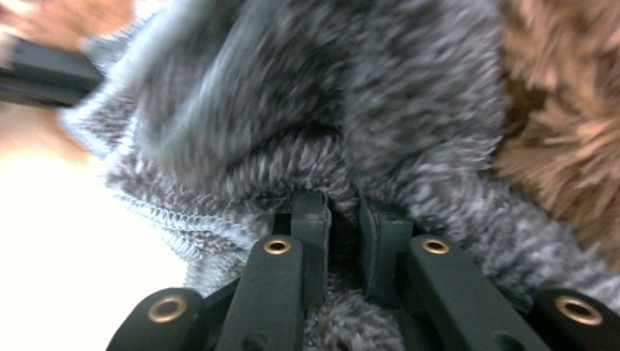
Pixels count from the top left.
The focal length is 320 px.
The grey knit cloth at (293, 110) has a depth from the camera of 82mm.
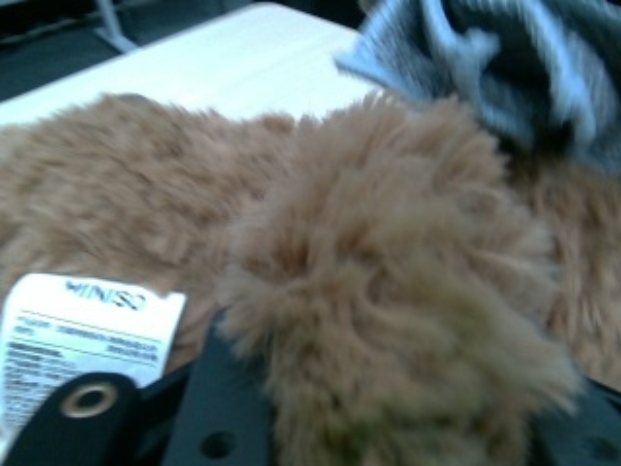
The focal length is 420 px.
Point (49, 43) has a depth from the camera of 1884mm.
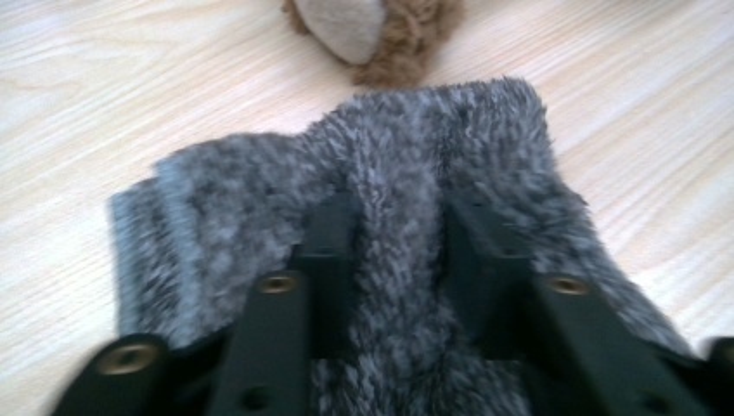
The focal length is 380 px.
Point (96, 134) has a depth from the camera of 136mm.
